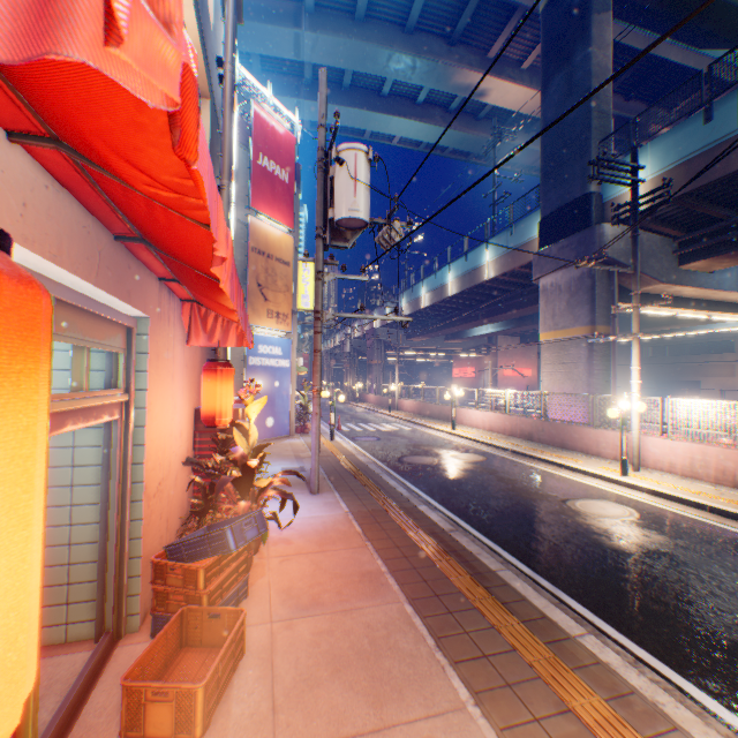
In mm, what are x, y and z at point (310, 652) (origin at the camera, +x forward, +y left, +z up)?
(3576, 564, -2744)

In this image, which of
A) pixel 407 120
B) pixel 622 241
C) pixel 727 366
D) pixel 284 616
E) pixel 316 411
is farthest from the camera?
pixel 727 366

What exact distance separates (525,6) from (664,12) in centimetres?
744

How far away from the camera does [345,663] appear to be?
135 inches

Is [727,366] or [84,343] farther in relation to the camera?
[727,366]

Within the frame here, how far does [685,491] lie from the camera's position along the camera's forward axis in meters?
9.17

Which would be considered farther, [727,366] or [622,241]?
[727,366]

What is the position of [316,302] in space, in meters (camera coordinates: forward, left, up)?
(8.60, 1.22, 1.55)

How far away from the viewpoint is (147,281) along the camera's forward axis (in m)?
3.78

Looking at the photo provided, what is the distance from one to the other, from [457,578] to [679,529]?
18.0 feet

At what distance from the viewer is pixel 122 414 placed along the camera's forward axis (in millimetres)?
3742

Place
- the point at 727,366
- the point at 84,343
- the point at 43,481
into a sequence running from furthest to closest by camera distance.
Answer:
the point at 727,366 > the point at 84,343 > the point at 43,481

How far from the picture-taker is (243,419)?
689 centimetres

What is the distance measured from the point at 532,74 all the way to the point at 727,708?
33.7 metres

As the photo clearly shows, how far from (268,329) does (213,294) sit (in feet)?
40.6

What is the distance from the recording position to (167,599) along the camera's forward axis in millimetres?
3729

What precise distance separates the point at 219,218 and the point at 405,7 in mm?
29263

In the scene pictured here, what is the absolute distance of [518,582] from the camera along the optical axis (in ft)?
16.0

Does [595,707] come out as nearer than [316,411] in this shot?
Yes

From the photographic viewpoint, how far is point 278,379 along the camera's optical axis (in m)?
16.0

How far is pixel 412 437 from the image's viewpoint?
60.8 feet

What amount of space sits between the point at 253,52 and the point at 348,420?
79.8 feet

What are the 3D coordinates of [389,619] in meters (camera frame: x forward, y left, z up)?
(4.08, -0.22, -2.77)
